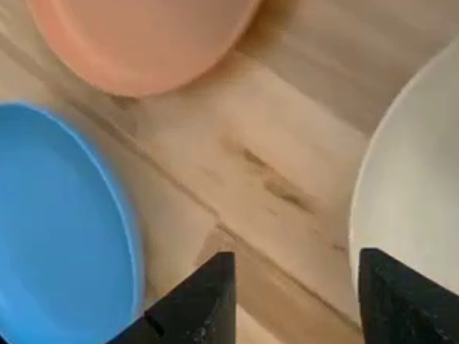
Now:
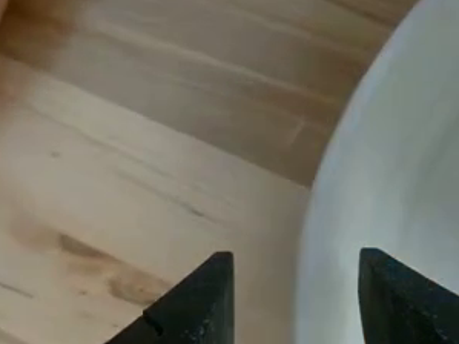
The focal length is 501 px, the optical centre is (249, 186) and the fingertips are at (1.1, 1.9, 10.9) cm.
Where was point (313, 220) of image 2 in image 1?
[366, 170]
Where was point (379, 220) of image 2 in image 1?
[409, 183]
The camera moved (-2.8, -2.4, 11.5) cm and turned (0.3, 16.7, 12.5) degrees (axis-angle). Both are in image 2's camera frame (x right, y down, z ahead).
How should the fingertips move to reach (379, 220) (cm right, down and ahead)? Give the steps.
In image 1: (409, 183)
Lens distortion: small
Corrected for the turn = (409, 183) rotated by (-0.3, -16.7, -12.5) degrees = (255, 168)
Shift in x = 255 − 379 = -124 px
Pixels from centre = 255 − 249 = 6 px
Depth = (focal length × move right − pixels from centre × move ahead) ÷ shift = (501 × (-2.8) − 6 × 11.5) ÷ (-124) = (-1402.8 − 69) ÷ (-124) = -1471.8 ÷ (-124) = 11.9 cm
Right of the camera = (x − centre x) × depth ÷ focal length = (379 − 249) × 11.9 ÷ 501 = 3.1 cm
Down from the camera = (y − centre y) × depth ÷ focal length = (220 − 186) × 11.9 ÷ 501 = 0.8 cm
From the fingertips = (right, down, depth) − fingertips = (3.1, 0.8, 11.9) − (1.1, 1.9, 10.9) = (2.0, -1.1, 1.0) cm
Is that point where the fingertips would close? maybe
